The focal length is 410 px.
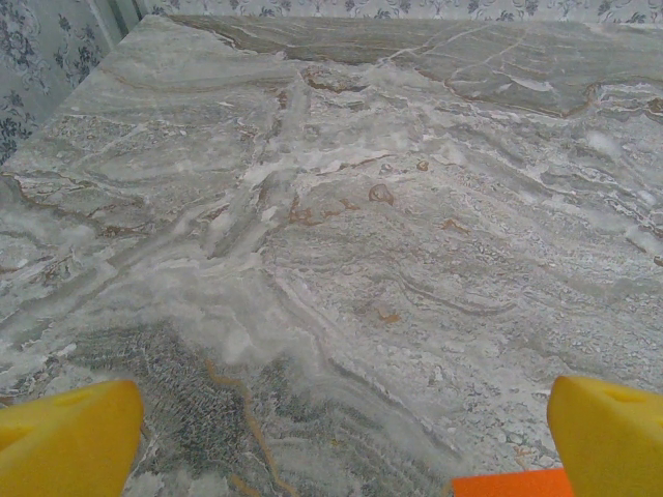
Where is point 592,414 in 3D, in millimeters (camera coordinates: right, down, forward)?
(49, 32, 78)

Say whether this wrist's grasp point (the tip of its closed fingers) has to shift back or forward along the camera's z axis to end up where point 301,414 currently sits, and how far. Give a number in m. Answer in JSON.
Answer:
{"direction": "forward", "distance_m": 0.060}

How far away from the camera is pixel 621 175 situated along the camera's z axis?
22.5cm

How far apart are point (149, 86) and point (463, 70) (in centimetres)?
23.5

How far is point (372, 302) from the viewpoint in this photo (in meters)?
0.18

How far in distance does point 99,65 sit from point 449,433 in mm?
364

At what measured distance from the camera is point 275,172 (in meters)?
0.24

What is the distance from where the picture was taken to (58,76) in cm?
35.3

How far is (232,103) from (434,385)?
22.9 cm

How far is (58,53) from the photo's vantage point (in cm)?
35.1

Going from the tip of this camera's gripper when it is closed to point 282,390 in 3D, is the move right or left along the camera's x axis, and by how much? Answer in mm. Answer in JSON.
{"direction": "left", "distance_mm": 23}

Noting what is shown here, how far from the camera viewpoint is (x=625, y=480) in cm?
7.0

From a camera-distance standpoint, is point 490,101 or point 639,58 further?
point 639,58

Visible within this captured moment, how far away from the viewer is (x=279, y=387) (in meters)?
0.16

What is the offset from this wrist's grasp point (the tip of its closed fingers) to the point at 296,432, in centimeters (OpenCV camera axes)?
(-1.6, 3.2, 5.6)

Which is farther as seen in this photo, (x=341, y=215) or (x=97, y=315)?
(x=341, y=215)

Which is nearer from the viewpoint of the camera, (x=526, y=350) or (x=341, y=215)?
(x=526, y=350)

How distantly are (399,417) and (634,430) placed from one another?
9.4 cm

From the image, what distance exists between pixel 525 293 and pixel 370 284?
7.0 cm

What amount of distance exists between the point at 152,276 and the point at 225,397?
0.240ft

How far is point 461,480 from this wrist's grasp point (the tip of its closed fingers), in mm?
75

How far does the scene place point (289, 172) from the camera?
23.7cm

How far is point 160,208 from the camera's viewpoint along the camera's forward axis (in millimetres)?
223

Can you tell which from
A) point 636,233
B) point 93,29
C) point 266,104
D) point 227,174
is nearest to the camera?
point 636,233

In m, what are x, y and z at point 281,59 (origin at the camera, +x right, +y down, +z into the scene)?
(-0.044, -0.149, 0.319)

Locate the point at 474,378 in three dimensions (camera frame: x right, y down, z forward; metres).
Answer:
(0.054, 0.051, 0.159)

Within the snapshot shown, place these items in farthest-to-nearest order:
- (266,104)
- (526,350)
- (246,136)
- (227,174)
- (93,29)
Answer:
(93,29)
(266,104)
(246,136)
(227,174)
(526,350)
